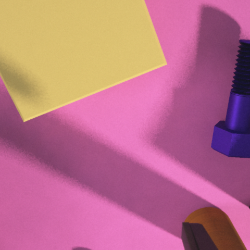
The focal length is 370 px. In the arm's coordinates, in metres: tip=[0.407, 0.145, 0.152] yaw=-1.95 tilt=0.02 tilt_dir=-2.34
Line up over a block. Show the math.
Block: at (65, 47)
Where the gripper would land: (92, 143)
Offset right in the image ≈ -0.008 m
Offset up in the image ≈ 0.052 m
Image right, in the arm's axes = (cos(yaw), sin(yaw)) = (cos(-1.95), sin(-1.95)) = (-0.370, -0.929)
Image up, in the arm's axes = (-sin(yaw), cos(yaw)) = (0.929, -0.370)
Move = offset right × image right + offset up × image up = -0.008 × (-0.370, -0.929) + 0.052 × (0.929, -0.370) = (0.051, -0.012) m
Target = tip + move = (0.407, 0.145) + (0.051, -0.012) = (0.458, 0.133) m
Length of the move = √(0.051² + (-0.012)²) = 0.052 m
Lined up already (within 0.02 m)? 0.052 ≥ 0.02, so no
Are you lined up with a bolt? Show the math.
Bolt: at (242, 104)
Where the gripper would land: (92, 143)
Offset right in the image ≈ 0.066 m
Offset up in the image ≈ 0.024 m
Image right, in the arm's axes = (cos(yaw), sin(yaw)) = (cos(-1.95), sin(-1.95)) = (-0.370, -0.929)
Image up, in the arm's axes = (-sin(yaw), cos(yaw)) = (0.929, -0.370)
Move = offset right × image right + offset up × image up = 0.066 × (-0.370, -0.929) + 0.024 × (0.929, -0.370) = (-0.002, -0.070) m
Target = tip + move = (0.407, 0.145) + (-0.002, -0.070) = (0.405, 0.075) m
Length of the move = √((-0.002)² + (-0.070)²) = 0.070 m
Lined up (within 0.02 m)? 0.070 ≥ 0.02, so no
